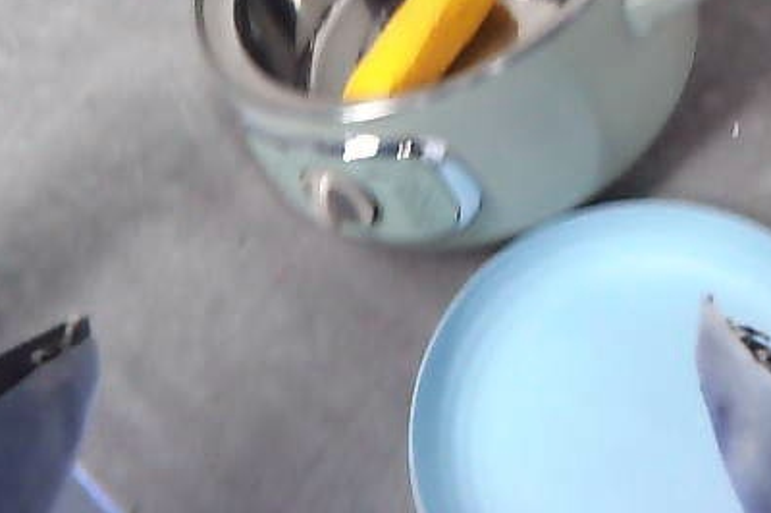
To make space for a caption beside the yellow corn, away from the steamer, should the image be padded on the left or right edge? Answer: left
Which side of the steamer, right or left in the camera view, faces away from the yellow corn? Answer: right
